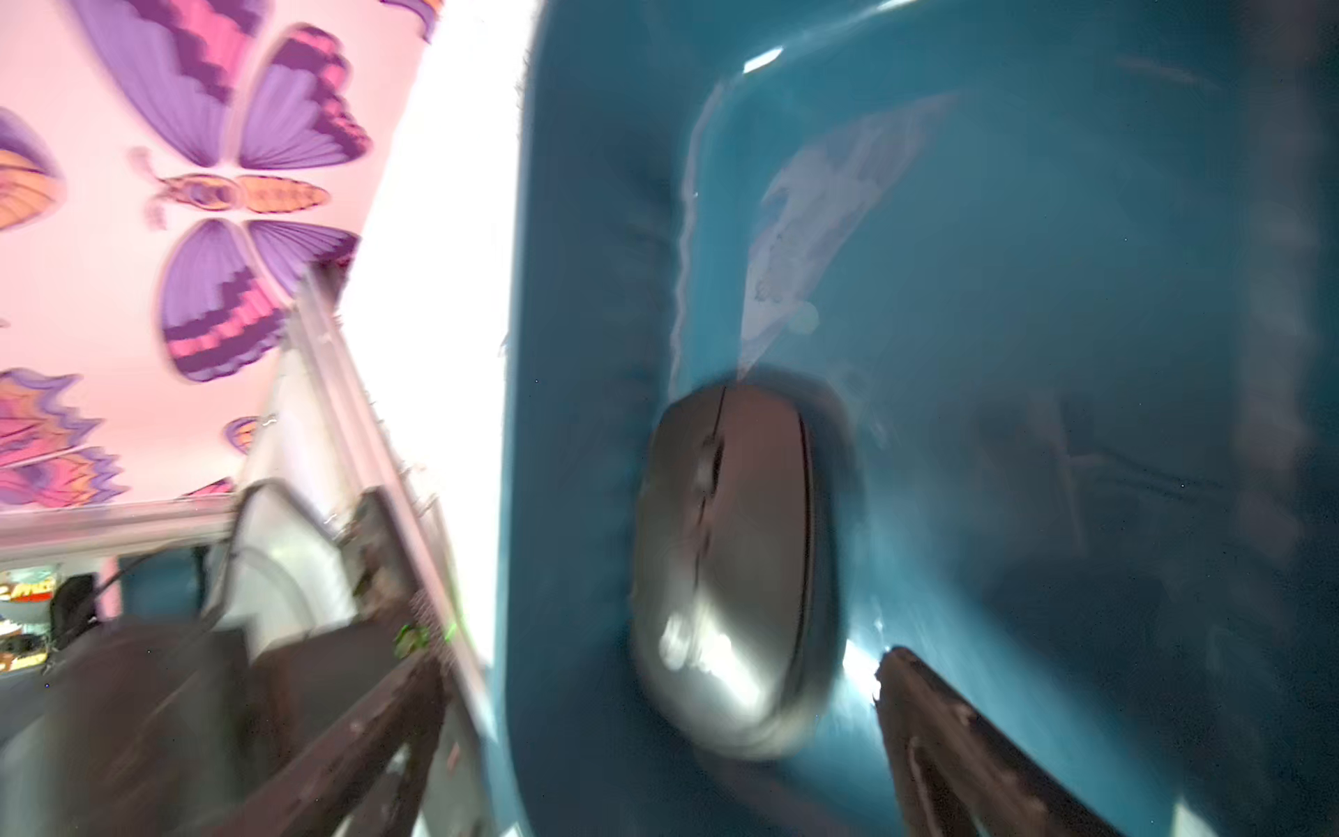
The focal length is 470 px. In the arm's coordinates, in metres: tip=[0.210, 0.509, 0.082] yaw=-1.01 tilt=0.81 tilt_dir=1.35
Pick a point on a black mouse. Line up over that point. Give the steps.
Black mouse: at (722, 553)
Where the gripper would land: (737, 630)
Error right in the picture ≈ -0.005 m
Error up in the picture ≈ 0.018 m
Picture right, in the arm's axes = (cos(yaw), sin(yaw)) = (cos(-1.01), sin(-1.01)) = (0.532, -0.847)
Picture up, in the arm's axes = (-sin(yaw), cos(yaw)) = (0.847, 0.532)
Move = error right × picture right + error up × picture up = -0.005 × (0.532, -0.847) + 0.018 × (0.847, 0.532) = (0.013, 0.014) m
New position = tip + move = (0.210, 0.509) + (0.013, 0.014) = (0.223, 0.523) m
Distance to move = √(0.013² + 0.014²) = 0.019 m
Lined up already (within 0.02 m)? 0.019 < 0.02, so yes
